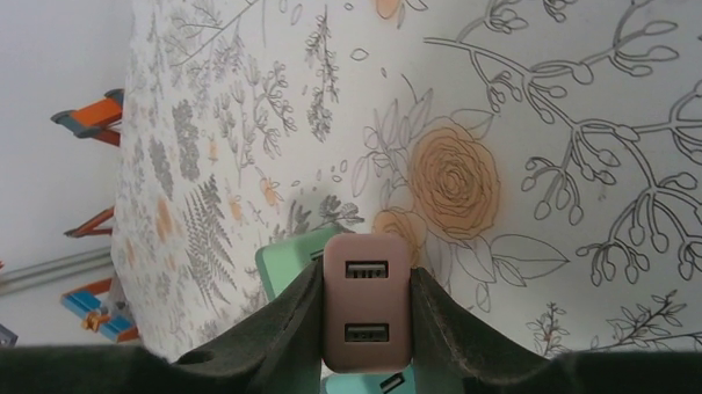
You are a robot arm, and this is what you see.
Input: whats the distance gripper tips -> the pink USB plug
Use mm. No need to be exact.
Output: 23 mm.
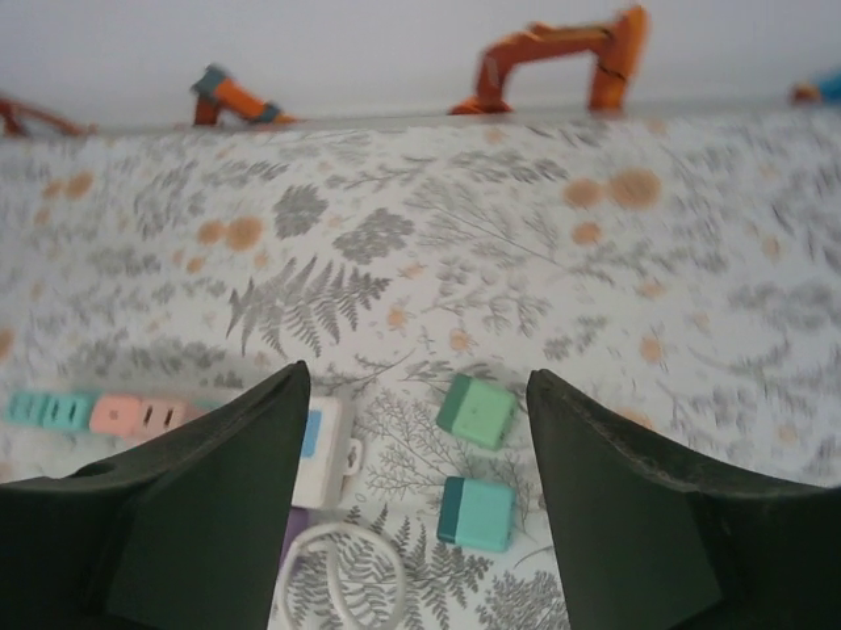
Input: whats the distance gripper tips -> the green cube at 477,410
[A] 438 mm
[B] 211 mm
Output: B
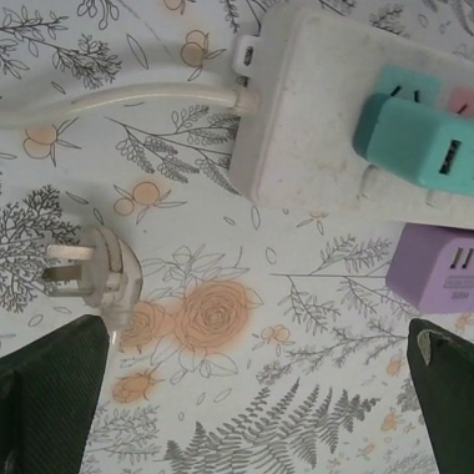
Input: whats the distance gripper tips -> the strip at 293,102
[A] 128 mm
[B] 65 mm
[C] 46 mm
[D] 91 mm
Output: D
